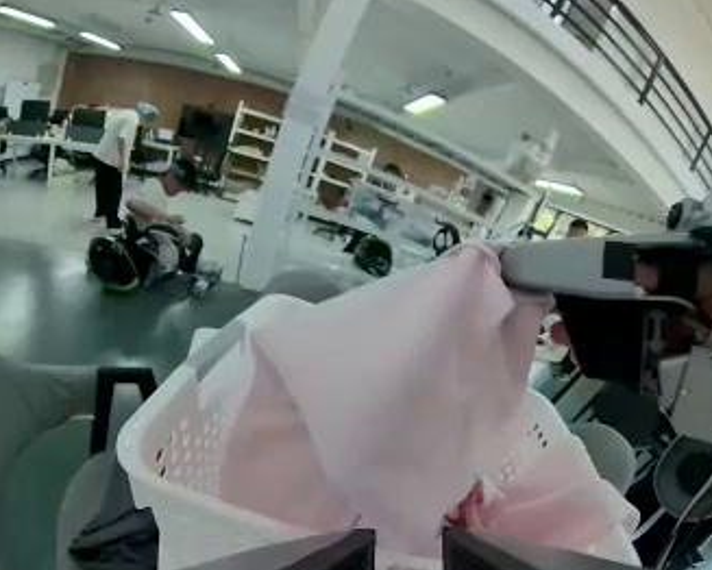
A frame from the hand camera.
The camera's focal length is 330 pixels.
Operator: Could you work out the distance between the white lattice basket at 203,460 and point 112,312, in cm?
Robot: about 213.5 centimeters
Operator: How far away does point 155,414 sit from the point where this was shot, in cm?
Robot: about 16.7 centimeters
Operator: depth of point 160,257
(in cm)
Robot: about 215.8 centimeters
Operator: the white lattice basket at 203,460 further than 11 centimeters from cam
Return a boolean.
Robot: true
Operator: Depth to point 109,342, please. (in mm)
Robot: about 1626 millimeters
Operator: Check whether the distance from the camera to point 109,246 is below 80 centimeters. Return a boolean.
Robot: false
